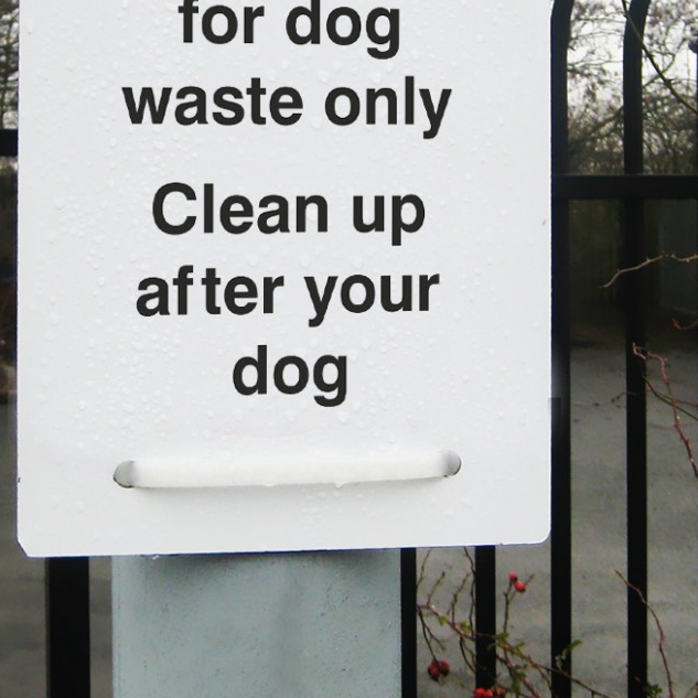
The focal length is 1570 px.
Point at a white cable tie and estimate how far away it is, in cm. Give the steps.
Pixel: (283, 470)
Endpoints: (115, 476), (459, 466)
Apparent size = sqrt((459 - 115)^2 + (476 - 466)^2) = 344 px
Physical size ≈ 12.8 cm
Depth = focal length * physical size / apparent size = 1570 * 12.8 / 344 = 58.4 cm
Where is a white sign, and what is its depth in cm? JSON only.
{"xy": [283, 149], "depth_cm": 58.9}
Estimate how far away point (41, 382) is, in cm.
58.9
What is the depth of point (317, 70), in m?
0.590
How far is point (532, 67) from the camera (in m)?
0.603
